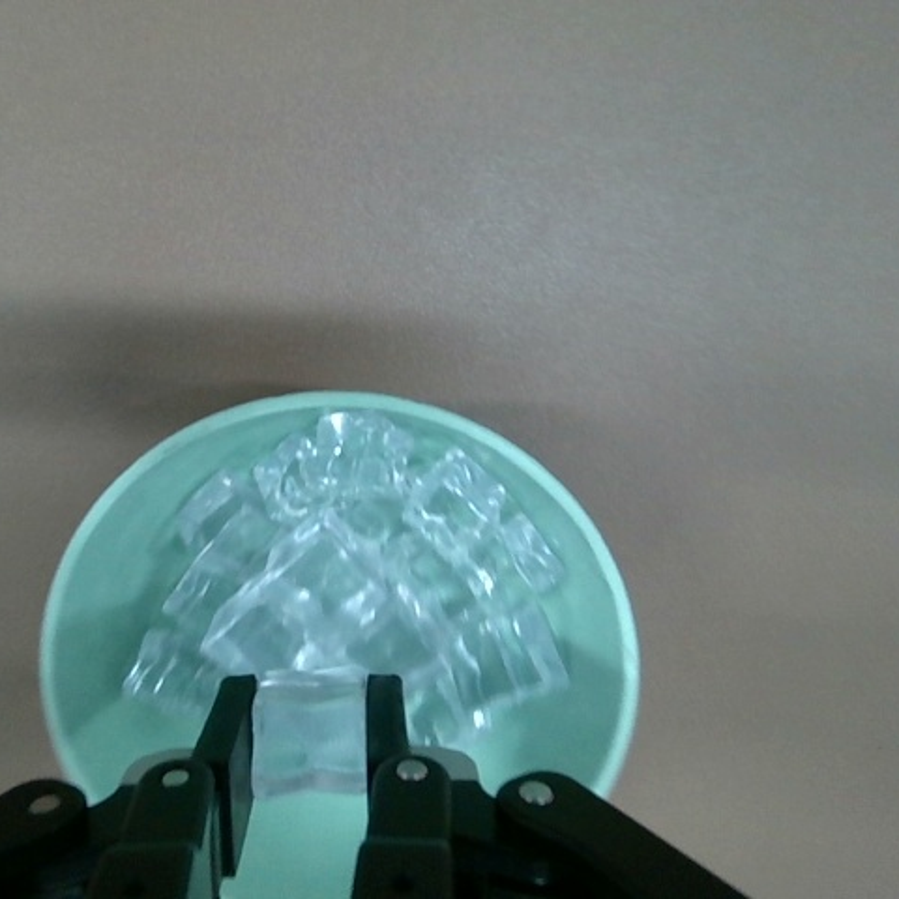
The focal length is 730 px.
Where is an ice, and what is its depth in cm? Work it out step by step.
Position in the image: (309, 712)
Endpoints: (308, 673), (308, 789)
Span in pixels = 789 - 673 = 116 px
Actual span: about 2.4 cm
Distance = focal length * actual span / span in pixels = 730 * 2.4 / 116 = 15.1 cm
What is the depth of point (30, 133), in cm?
19.4
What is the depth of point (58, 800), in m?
0.109
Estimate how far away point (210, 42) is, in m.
0.188
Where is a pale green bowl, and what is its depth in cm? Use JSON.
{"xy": [122, 560], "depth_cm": 17.8}
